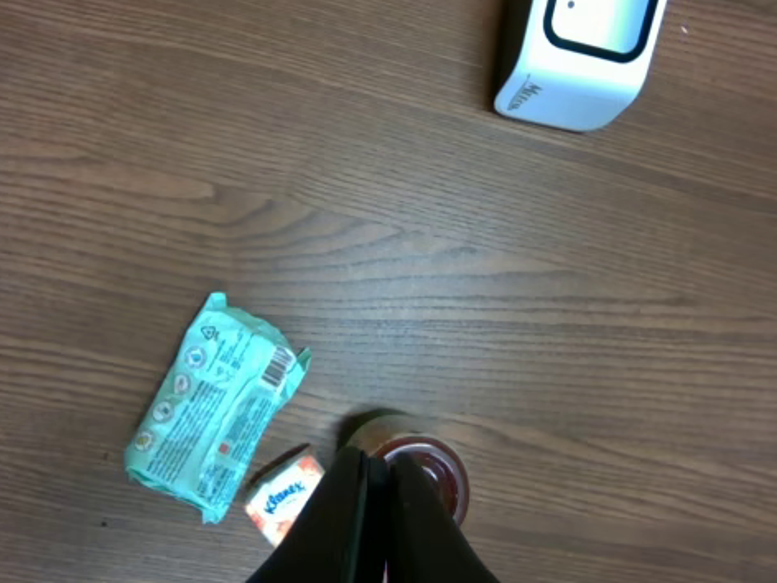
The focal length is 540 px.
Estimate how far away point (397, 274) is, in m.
0.375
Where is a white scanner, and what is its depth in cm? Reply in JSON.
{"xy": [576, 66], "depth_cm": 33.9}
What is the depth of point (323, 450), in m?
0.359
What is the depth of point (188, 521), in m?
0.341
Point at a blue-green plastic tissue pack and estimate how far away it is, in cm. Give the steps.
Position in the image: (236, 374)
Opposite edges: (166, 493), (264, 321)
Size in the image = sqrt((264 - 166)^2 + (493 - 321)^2) = 198 px
True size ≈ 11.5 cm
Depth = focal length * true size / size in the image = 540 * 11.5 / 198 = 31.4 cm
